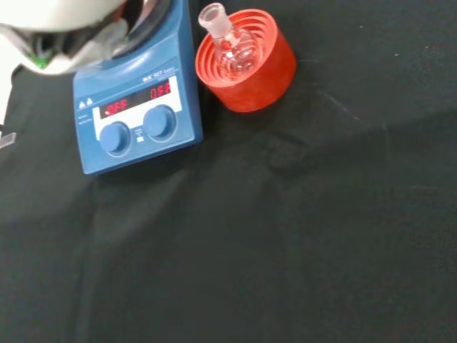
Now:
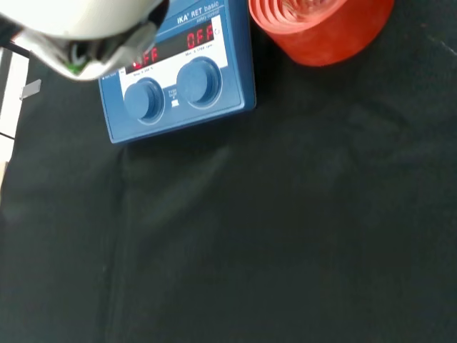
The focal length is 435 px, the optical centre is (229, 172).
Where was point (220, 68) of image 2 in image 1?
[175, 112]
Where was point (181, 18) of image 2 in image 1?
[146, 78]
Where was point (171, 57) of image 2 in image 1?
[137, 105]
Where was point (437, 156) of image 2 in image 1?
[323, 164]
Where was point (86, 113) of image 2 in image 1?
[58, 156]
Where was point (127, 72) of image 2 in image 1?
[101, 117]
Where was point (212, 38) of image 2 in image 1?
[169, 92]
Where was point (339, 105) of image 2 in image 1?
[261, 137]
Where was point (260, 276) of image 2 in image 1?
[207, 261]
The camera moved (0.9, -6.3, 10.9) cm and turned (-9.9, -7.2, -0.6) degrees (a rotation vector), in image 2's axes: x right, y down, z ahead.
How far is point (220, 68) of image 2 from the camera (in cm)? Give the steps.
Same point in image 1: (175, 112)
Lens distortion: small
Corrected for the turn = (175, 112) rotated by (9.9, 7.2, 0.6) degrees = (230, 33)
Parallax in y = 33 - 68 = -35 px
Pixels from centre = 33 - 172 = -139 px
Depth = (focal length · move down - pixels from centre · move ahead) / parallax = (435 · (-6.3) - (-139) · 10.9) / (-35) = (-2740.5 - (-1515.1)) / (-35) = -1225.4 / (-35) = 35.0 cm
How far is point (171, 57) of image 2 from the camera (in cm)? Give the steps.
Same point in image 1: (137, 105)
Lens distortion: small
Corrected for the turn = (137, 105) rotated by (9.9, 7.2, 0.6) degrees = (191, 26)
Parallax in y = 26 - 57 = -31 px
Pixels from centre = 26 - 172 = -146 px
Depth = (focal length · move down - pixels from centre · move ahead) / parallax = (435 · (-6.3) - (-146) · 10.9) / (-31) = (-2740.5 - (-1591.4)) / (-31) = -1149.1 / (-31) = 37.1 cm
